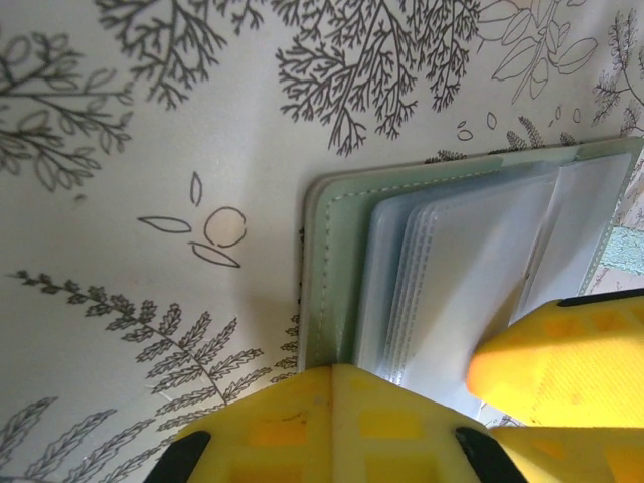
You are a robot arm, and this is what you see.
- Guess how far the surface at <560, 375> is from the lens. (Unit: cm) Answer in a sentence.
- Its depth is about 11 centimetres.
- Is the separation between the surface at <278, 341> and the camera under 5 centimetres? Answer yes or no.
- No.
- How far is the surface at <391, 94> from where the picture was taken? (Unit: cm) Tell me briefly.
- Close to 7 centimetres.
- Next, the distance between the surface at <560, 375> and the surface at <112, 46>. (Unit: cm) Tell me briefly.
- About 13 centimetres, straight-line.
- How far is the surface at <513, 204> from where the picture was taken? (Unit: cm) Answer in a sentence.
- It's about 10 centimetres away.
